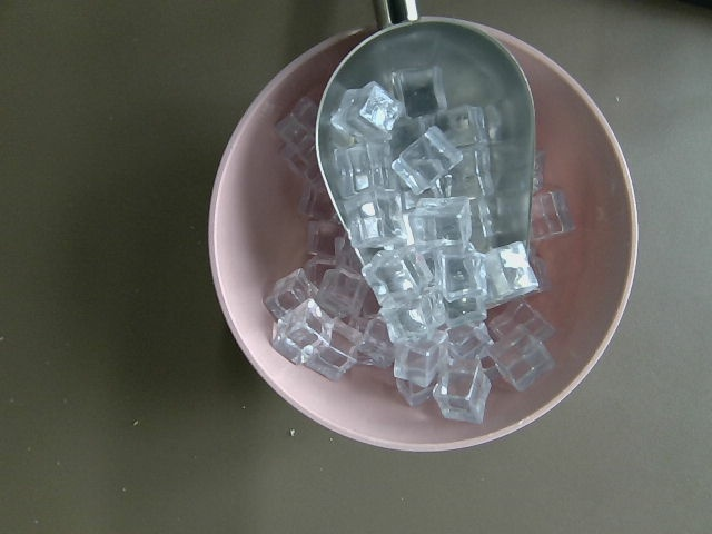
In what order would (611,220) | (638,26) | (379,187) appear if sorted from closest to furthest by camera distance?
(379,187)
(611,220)
(638,26)

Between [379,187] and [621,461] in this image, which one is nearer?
[379,187]

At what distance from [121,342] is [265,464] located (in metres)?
0.120

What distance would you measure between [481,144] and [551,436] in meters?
0.212

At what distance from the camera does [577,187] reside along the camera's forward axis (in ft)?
0.930

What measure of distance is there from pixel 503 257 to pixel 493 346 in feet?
0.169

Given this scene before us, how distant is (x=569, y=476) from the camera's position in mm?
346

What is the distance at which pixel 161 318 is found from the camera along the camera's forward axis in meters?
0.326

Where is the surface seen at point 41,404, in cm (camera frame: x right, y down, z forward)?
(-19.8, 8.8, 32.2)

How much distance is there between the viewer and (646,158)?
34.4 cm

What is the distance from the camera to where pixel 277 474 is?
1.092ft

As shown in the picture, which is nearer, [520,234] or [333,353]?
[520,234]

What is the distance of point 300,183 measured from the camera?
305 millimetres

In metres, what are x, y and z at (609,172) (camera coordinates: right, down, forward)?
(0.133, -0.048, 0.269)

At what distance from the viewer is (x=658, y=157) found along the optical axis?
34.5 centimetres

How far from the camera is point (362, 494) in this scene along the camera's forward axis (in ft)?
1.105

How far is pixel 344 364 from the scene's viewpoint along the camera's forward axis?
0.278 meters

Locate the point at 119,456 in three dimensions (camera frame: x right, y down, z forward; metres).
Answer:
(-0.150, 0.122, 0.326)

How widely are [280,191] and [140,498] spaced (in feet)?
0.707

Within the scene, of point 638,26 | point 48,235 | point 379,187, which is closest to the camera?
point 379,187

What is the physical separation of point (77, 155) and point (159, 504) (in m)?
0.227

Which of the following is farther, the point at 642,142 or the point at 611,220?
the point at 642,142

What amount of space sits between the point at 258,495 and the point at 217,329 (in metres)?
0.111
